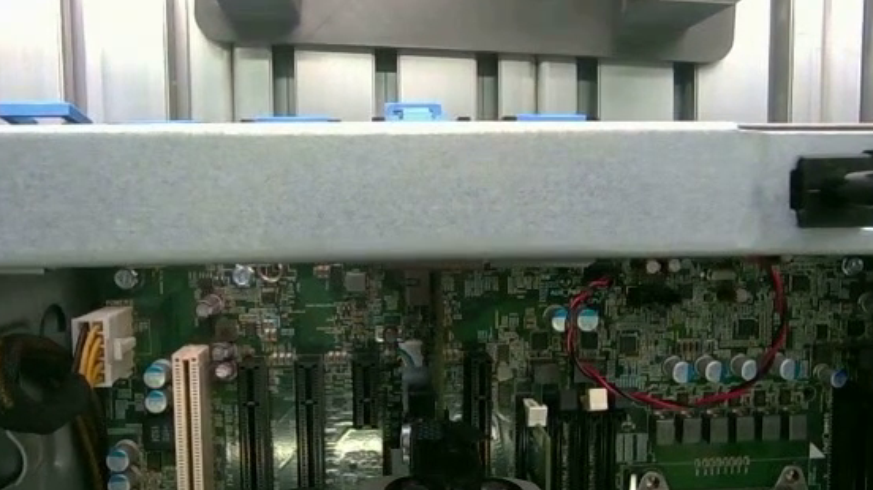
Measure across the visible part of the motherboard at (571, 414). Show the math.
True size ≈ 27.3 cm
Edges: (106, 414), (831, 414)
Size in pixels = 831 - 106 = 725 px
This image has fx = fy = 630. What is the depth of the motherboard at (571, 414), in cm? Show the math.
Depth = focal length * true size / size in pixels = 630 * 27.3 / 725 = 23.7 cm
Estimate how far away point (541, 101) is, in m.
0.248
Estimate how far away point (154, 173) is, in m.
0.073
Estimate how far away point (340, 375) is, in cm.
22.8
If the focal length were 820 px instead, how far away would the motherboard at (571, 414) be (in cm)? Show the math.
Depth = focal length * true size / size in pixels = 820 * 27.3 / 725 = 30.9 cm
